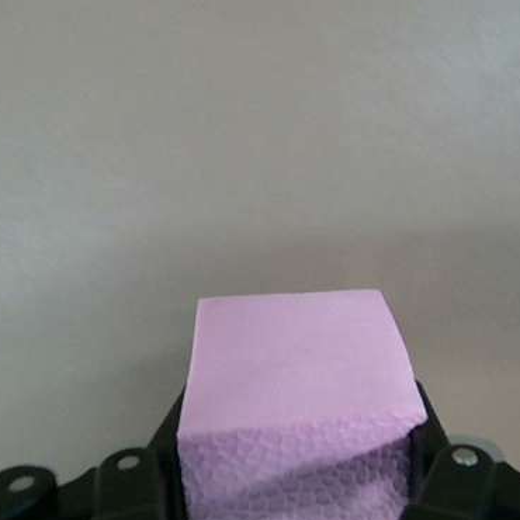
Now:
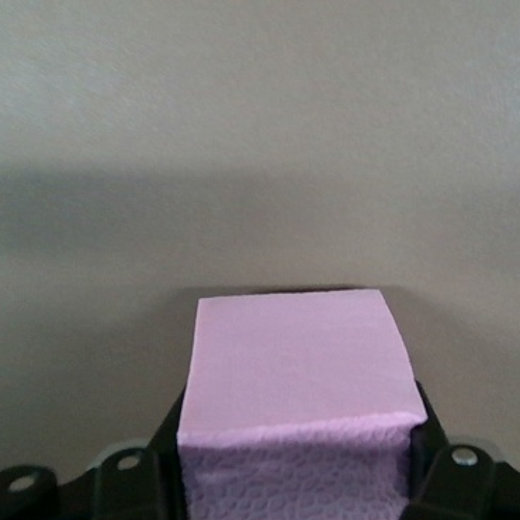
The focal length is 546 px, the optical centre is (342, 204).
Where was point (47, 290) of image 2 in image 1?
out of view
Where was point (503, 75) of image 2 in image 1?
[58, 260]
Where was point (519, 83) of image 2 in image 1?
[69, 261]
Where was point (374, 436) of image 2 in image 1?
moved
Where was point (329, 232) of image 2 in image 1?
out of view
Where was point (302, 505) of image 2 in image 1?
moved
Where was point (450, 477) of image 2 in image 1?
on the gripper
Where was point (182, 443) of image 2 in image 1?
on the gripper
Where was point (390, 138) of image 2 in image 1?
[9, 323]
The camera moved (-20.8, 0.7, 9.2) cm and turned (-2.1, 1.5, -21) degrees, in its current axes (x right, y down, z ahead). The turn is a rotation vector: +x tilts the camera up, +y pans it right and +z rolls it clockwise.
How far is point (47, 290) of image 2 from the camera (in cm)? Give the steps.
In image 1: out of view, so can't triangulate
Depth: about 19.7 cm
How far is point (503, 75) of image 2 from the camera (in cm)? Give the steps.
In image 1: (58, 260)
Lens distortion: small
With the camera's turn undone = (58, 260) rotated by (2.1, -1.5, 21) degrees = (42, 131)
Parallax in x = 42 - 503 = -461 px
Pixels from centre = 42 - 342 = -300 px
Depth = (focal length * move right - pixels from centre * move ahead) / parallax = (546 * (-20.8) - (-300) * 9.2) / (-461) = (-11356.8 - (-2760)) / (-461) = -8596.8 / (-461) = 18.6 cm
